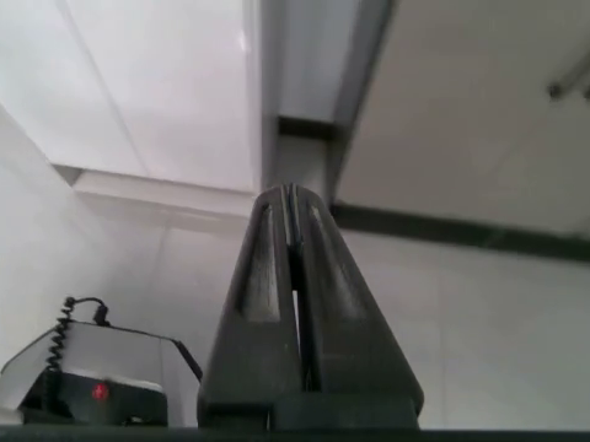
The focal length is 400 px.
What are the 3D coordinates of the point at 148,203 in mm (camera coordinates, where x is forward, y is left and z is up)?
(1071, 402, 49)

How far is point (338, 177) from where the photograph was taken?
3.423 ft

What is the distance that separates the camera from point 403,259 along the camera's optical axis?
1129 mm

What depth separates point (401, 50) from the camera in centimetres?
63.7

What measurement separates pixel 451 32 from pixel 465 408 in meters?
0.906

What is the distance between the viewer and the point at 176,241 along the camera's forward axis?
3.463ft

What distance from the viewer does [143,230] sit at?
105.4cm

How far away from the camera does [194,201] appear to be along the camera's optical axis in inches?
42.72

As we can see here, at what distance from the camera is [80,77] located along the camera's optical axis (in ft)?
2.599

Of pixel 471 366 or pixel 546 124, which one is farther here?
pixel 471 366

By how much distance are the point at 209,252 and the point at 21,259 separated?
492mm

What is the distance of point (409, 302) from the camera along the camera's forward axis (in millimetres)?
1103

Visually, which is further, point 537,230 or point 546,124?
point 537,230

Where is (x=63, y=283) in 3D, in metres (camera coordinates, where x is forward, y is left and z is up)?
(0.997, 0.602, -0.162)

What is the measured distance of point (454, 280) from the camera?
1.134m

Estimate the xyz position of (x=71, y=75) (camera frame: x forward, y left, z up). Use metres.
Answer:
(0.786, 0.458, 0.300)

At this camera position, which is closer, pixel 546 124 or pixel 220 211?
pixel 546 124

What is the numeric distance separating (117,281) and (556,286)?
1191 mm

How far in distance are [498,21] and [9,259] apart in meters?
1.170

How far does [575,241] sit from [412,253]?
1.585ft

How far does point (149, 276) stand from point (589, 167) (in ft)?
3.462
